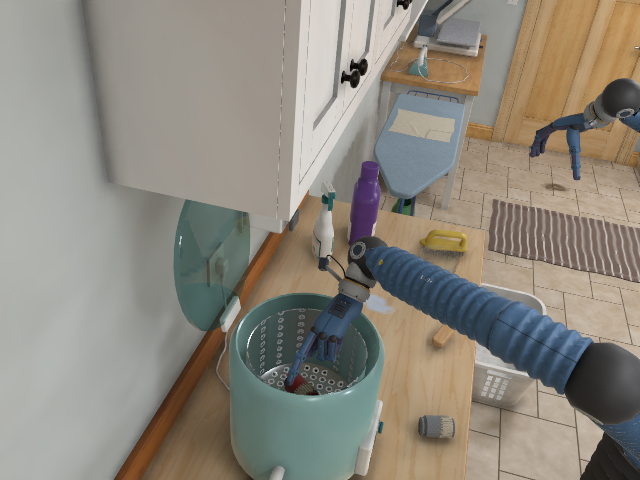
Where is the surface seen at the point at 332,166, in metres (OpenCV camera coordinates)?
(0.058, -0.341, 2.777)

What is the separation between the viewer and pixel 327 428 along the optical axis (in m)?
1.146

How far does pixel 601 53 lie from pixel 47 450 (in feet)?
15.401

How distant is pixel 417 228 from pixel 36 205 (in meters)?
1.566

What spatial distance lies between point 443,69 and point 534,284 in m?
1.472

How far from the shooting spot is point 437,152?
280.3cm

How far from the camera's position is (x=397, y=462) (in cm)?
136.8

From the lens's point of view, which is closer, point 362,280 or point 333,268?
point 362,280

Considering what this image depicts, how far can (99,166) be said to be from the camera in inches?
35.79

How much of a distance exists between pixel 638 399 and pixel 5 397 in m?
0.859

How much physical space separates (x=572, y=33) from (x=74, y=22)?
447.6cm

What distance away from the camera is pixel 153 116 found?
851 millimetres

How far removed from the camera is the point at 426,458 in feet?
4.535

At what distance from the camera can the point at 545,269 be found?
11.830 feet

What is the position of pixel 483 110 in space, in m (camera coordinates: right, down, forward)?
(1.350, -1.070, 4.947)

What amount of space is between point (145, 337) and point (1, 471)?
39.7cm

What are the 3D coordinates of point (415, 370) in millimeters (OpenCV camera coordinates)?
(256, 349, 1604)

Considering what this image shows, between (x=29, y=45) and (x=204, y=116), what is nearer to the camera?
(x=29, y=45)

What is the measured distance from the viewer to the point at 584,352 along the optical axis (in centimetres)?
86.2

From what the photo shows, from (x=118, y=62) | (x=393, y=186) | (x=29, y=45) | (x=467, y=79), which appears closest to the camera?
(x=29, y=45)

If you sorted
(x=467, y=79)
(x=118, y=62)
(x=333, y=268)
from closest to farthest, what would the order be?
(x=118, y=62)
(x=333, y=268)
(x=467, y=79)

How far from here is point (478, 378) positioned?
2635 mm

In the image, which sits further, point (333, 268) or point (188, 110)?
point (333, 268)
